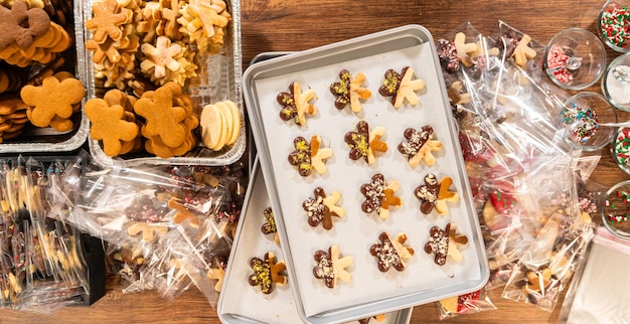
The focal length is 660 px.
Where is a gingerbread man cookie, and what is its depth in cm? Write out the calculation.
Pixel: (111, 126)
Edge pixels: (91, 99), (129, 149)
Span in the image = sqrt((129 - 91)^2 + (149 - 99)^2) = 63 px
Physical span: about 9.8 cm
Distance from the camera = focal length * physical span / span in the image = 660 * 9.8 / 63 = 102.7 cm
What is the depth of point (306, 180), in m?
1.12
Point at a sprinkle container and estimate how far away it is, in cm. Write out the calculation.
Pixel: (575, 58)
Edge pixels: (547, 74), (602, 43)
Span in the image = sqrt((602 - 547)^2 + (74 - 43)^2) = 63 px
Physical span: about 11.6 cm
Distance from the camera = focal length * physical span / span in the image = 660 * 11.6 / 63 = 121.5 cm
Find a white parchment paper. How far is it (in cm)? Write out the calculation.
Pixel: (359, 174)
Edge pixels: (347, 61), (383, 297)
Span in the image = sqrt((383 - 347)^2 + (297 - 61)^2) = 239 px
Physical span: about 40.7 cm
Distance from the camera = focal length * physical span / span in the image = 660 * 40.7 / 239 = 112.4 cm
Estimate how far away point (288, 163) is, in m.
1.12
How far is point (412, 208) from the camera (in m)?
1.13
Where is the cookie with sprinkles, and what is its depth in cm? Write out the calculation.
Pixel: (379, 195)
Edge pixels: (378, 215), (381, 174)
Span in the image = sqrt((381 - 378)^2 + (215 - 174)^2) = 41 px
Physical span: about 7.0 cm
Distance from the camera = focal length * physical span / span in the image = 660 * 7.0 / 41 = 112.7 cm
